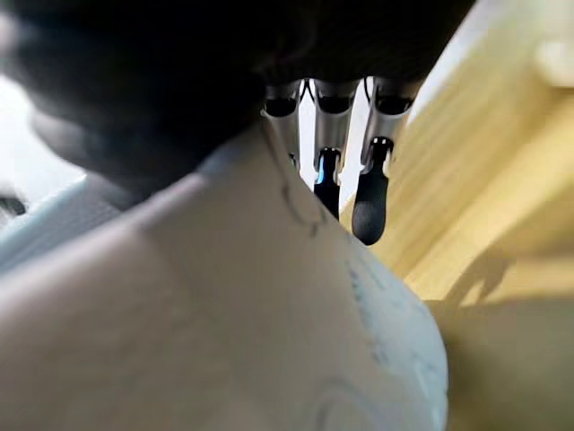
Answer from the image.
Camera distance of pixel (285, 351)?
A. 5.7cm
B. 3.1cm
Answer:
A
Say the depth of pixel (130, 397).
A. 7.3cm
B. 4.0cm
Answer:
B
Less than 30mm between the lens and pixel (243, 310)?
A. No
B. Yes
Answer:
A
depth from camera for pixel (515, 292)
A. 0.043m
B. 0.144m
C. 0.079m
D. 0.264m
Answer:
B
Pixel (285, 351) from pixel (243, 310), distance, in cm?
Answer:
1.2cm
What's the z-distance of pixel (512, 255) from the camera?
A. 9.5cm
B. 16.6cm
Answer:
B
